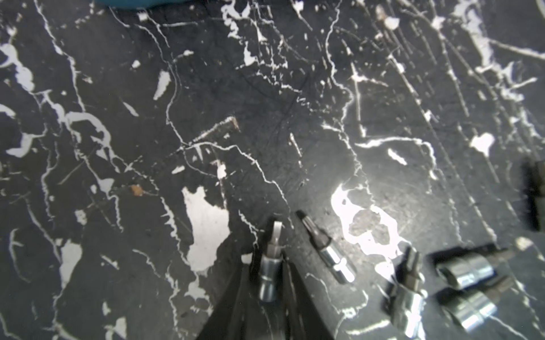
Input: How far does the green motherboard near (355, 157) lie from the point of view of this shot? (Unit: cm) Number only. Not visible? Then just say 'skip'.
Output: skip
Input: Need depth of the spot at pixel (42, 97) from the camera. (Unit: cm) Number only.
Output: 10.1
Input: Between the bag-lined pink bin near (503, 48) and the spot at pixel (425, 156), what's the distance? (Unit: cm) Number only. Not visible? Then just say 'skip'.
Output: skip
Input: Tell me how far into the scene the black marble desktop near (148, 147) sits, measured from the camera. (Unit: cm) Number only. Not visible? Then just say 'skip'.
Output: 10.0
Input: Report the depth value at the spot at pixel (364, 281). (Unit: cm) Number only.
Output: 9.6
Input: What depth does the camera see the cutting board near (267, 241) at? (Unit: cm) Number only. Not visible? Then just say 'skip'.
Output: skip
